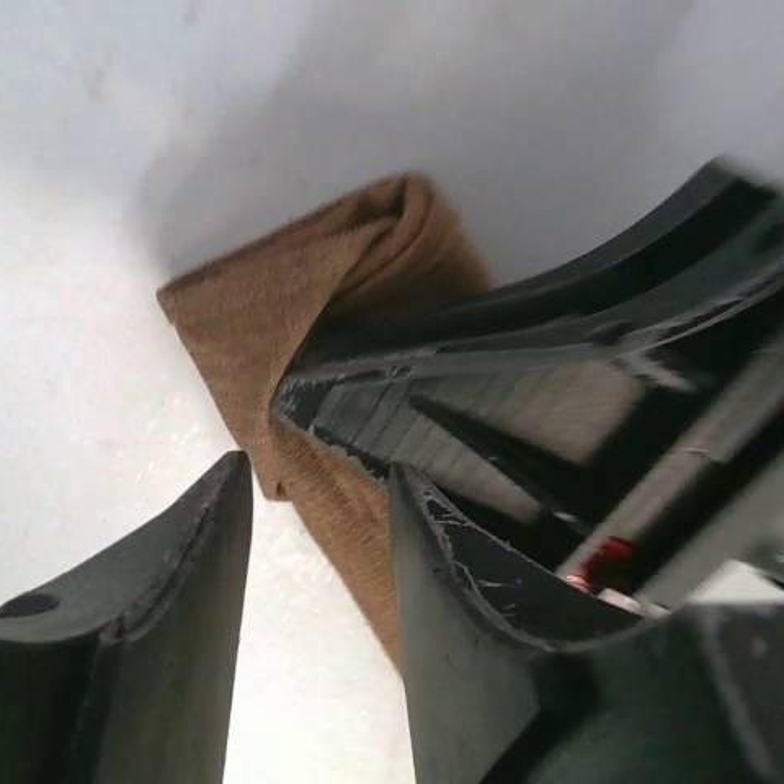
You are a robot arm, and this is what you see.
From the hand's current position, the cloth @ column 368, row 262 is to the right.
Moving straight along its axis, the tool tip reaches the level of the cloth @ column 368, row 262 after 2.2 inches.
